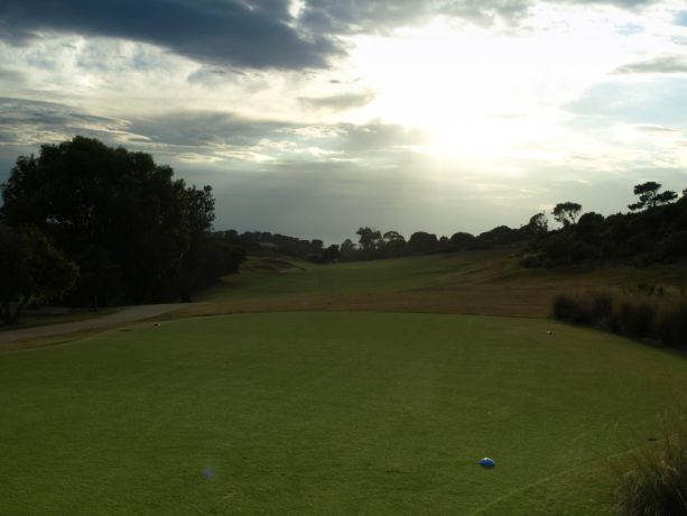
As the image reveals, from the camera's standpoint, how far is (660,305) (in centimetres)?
1491

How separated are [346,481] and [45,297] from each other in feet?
69.8

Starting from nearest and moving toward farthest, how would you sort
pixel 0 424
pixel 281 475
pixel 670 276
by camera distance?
pixel 281 475, pixel 0 424, pixel 670 276

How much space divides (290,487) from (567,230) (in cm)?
5751

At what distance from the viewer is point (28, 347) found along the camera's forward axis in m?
14.5

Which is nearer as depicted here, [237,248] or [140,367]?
[140,367]

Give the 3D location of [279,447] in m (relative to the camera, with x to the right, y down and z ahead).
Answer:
(-0.61, 1.81, 6.04)

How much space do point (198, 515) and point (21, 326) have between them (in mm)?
19444

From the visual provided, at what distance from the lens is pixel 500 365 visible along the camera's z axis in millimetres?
10844

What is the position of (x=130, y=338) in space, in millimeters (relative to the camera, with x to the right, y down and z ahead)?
(-5026, 1891, 14898)

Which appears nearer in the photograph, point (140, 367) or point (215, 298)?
point (140, 367)

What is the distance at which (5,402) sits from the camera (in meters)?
8.03

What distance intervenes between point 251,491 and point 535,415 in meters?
3.82

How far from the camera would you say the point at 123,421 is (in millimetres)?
6953

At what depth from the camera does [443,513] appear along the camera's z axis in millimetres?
4574

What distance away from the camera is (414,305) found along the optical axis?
2555 centimetres

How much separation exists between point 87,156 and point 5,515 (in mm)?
35741

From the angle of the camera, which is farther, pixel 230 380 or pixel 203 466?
pixel 230 380

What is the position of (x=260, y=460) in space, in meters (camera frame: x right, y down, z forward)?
(-0.75, 1.82, 5.68)

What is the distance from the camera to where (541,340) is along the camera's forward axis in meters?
14.6

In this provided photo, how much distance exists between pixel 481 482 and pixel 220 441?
259 centimetres

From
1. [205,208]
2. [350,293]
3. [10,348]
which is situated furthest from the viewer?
[205,208]

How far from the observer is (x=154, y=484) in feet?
16.7
